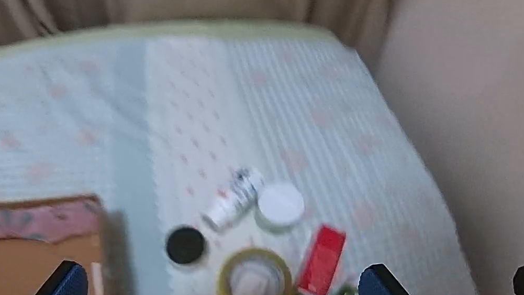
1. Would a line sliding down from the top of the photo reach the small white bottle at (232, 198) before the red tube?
Yes
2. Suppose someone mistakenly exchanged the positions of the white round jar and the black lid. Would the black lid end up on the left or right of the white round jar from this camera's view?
Right
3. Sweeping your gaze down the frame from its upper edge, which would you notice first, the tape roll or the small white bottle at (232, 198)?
The small white bottle
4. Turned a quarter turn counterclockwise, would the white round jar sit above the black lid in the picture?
Yes
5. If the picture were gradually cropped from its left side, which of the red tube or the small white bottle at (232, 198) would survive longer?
The red tube
